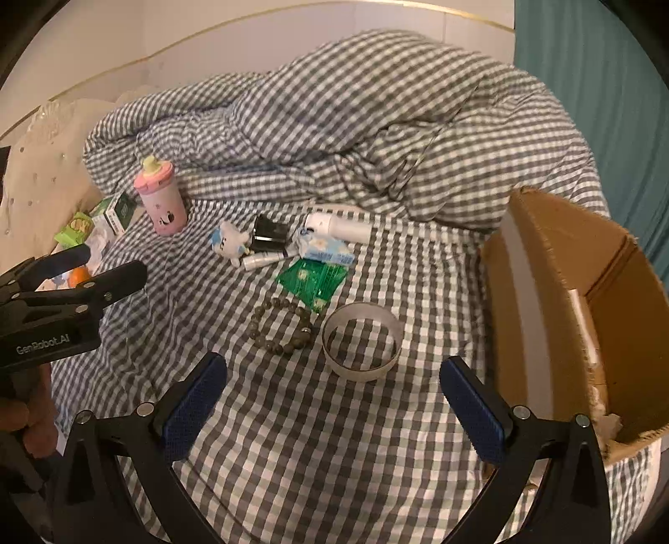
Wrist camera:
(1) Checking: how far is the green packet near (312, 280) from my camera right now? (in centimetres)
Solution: about 31.5 cm
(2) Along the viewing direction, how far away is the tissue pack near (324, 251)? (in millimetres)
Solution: about 320 mm
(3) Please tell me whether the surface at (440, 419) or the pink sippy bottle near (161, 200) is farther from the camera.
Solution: the pink sippy bottle near (161, 200)
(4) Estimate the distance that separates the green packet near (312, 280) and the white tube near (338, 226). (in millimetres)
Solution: about 100 mm
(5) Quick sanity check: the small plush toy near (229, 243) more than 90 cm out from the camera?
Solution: no
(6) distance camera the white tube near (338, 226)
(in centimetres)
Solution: about 36.8 cm
